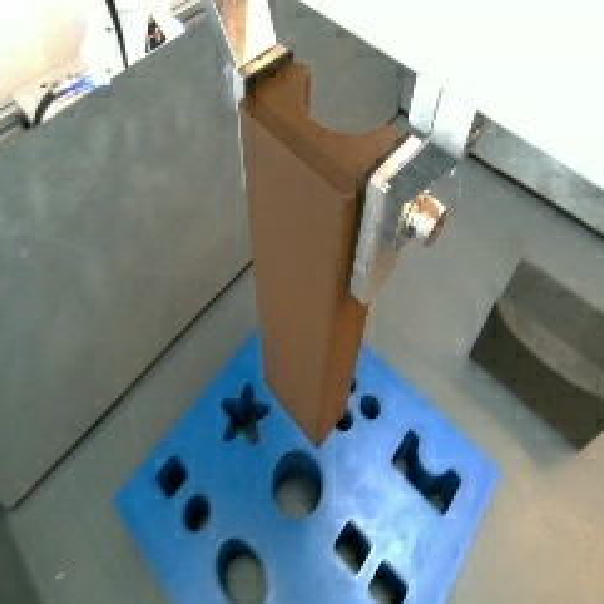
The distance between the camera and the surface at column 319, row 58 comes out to 0.51 meters.
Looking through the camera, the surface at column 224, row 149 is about 0.46 meters away.
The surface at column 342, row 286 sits 0.14 meters from the camera.
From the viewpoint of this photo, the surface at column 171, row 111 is 0.42 meters away.
